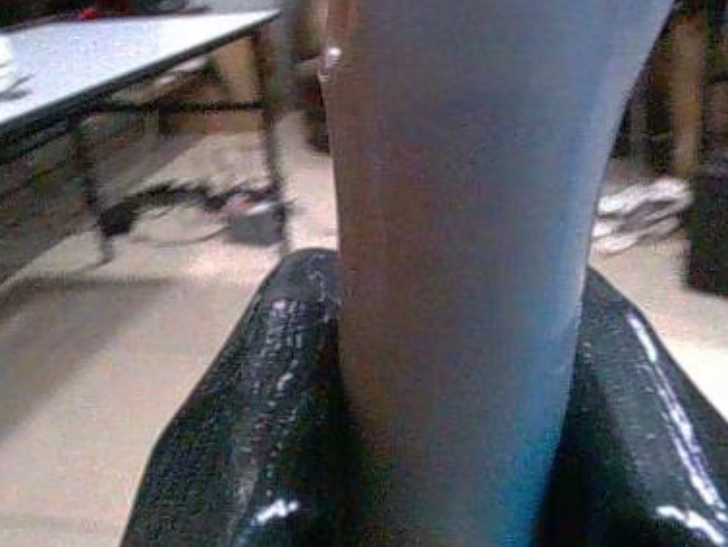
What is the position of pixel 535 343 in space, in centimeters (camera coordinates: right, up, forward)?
(1.3, -0.5, 6.1)

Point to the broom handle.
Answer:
(456, 169)

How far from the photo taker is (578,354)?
0.240 feet

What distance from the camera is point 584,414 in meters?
0.070

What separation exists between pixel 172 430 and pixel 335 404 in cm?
1.6

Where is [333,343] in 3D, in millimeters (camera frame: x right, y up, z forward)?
(-3, -6, 69)

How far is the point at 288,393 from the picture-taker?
65 mm

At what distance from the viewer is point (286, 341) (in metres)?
0.069

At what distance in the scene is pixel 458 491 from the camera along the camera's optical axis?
6.5 cm

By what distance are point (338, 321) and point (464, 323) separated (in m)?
0.013

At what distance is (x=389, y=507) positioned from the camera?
68 mm

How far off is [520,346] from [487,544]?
0.019 m

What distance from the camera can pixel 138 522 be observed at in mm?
64

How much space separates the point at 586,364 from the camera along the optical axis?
7.2 cm
